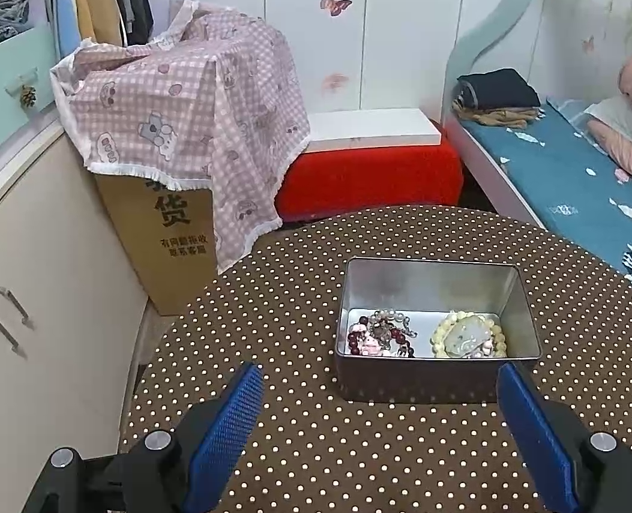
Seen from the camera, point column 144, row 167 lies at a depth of 0.871 m.
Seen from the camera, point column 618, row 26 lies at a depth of 1.135 m.
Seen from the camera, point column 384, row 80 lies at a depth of 1.505 m.
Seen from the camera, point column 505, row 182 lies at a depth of 1.085 m.
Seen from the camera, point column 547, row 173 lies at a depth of 1.052 m.
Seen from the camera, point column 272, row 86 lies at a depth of 1.110 m.
